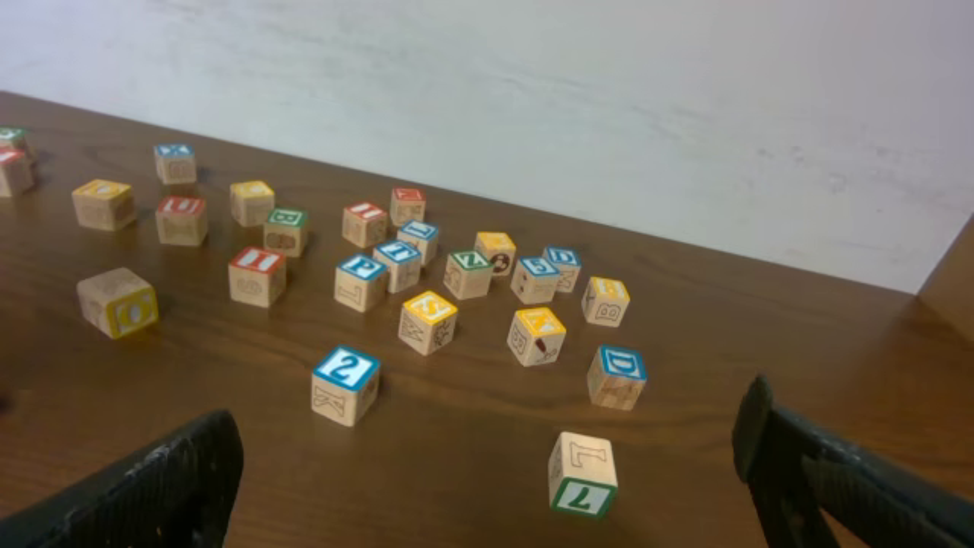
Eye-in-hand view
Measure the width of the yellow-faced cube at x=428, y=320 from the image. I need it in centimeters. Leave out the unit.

4.4

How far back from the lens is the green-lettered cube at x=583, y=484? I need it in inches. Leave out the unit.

10.2

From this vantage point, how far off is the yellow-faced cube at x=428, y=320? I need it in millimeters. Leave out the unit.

343

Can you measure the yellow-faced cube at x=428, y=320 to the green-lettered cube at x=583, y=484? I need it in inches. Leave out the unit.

5.7

